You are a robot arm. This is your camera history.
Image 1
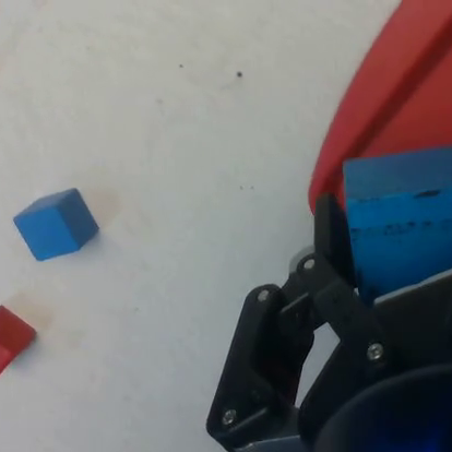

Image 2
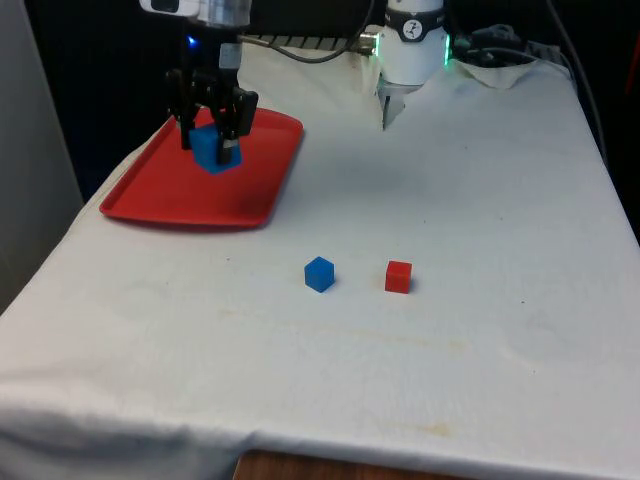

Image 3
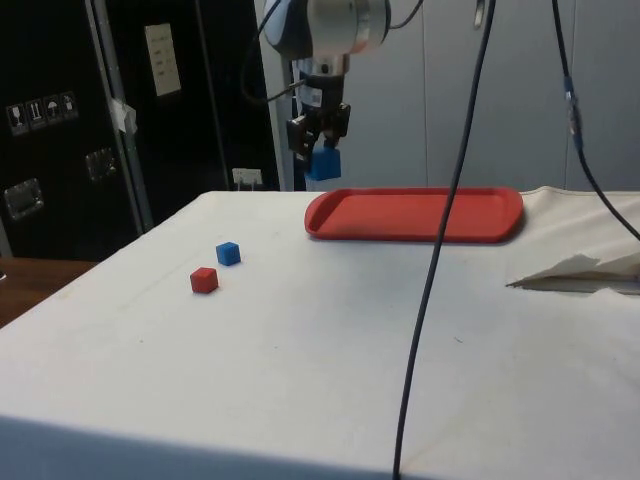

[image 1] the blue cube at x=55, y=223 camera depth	37.1 centimeters
